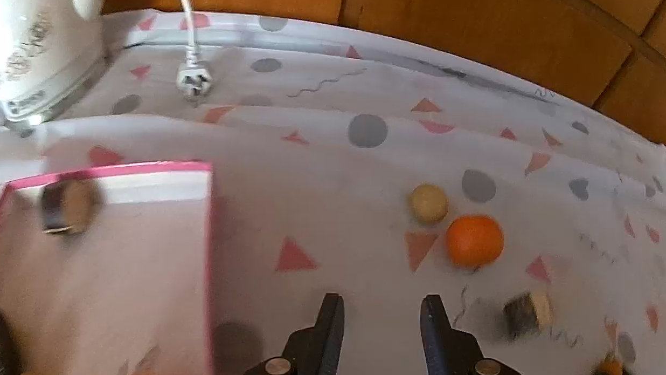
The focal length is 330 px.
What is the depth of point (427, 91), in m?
0.321
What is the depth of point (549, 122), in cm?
36.6
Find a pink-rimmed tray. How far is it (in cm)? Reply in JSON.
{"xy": [112, 301], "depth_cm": 13.7}
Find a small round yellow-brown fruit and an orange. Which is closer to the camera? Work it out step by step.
Small round yellow-brown fruit: pixel (429, 203), depth ≈ 22.6 cm
Orange: pixel (474, 238), depth ≈ 20.1 cm
Compare the depths: 20.1 < 22.6
Answer: orange
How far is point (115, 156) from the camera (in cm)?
18.2
